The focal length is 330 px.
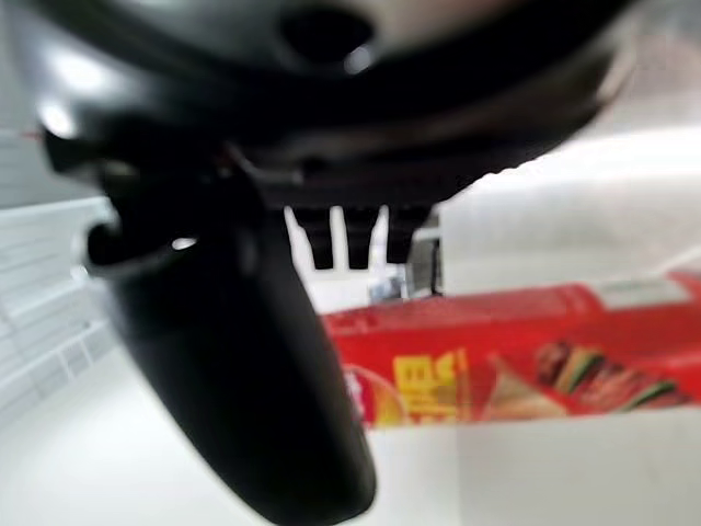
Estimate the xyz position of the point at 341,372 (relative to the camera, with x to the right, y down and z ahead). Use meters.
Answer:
(-0.002, 0.023, 0.077)

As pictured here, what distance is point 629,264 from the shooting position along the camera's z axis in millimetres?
220

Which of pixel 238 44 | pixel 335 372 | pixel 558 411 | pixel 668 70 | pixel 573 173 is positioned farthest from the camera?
pixel 573 173

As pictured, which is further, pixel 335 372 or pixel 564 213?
pixel 564 213

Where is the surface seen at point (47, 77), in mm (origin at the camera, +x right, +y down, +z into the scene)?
(-41, -27, 44)

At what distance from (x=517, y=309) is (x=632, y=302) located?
0.039 metres

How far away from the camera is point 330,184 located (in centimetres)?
6.7

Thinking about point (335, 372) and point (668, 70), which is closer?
point (335, 372)

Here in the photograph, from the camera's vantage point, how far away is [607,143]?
21.8 cm

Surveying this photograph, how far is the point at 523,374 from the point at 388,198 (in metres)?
0.089

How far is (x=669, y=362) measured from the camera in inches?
4.46

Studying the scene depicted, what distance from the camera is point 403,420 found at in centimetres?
12.5

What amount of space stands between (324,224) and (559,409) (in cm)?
11.3

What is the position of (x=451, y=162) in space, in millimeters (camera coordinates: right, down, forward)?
(20, -22, 63)

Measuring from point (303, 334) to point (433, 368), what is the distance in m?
0.075

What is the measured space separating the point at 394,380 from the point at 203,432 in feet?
0.249

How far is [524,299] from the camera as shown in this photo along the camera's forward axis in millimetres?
130

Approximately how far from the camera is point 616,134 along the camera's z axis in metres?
0.209

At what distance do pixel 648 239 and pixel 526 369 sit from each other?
0.158m

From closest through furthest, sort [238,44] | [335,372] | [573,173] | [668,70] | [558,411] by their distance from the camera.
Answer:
[238,44]
[335,372]
[558,411]
[668,70]
[573,173]

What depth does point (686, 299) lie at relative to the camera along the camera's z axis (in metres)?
0.115

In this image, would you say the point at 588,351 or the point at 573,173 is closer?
the point at 588,351

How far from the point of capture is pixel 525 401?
11.8 centimetres
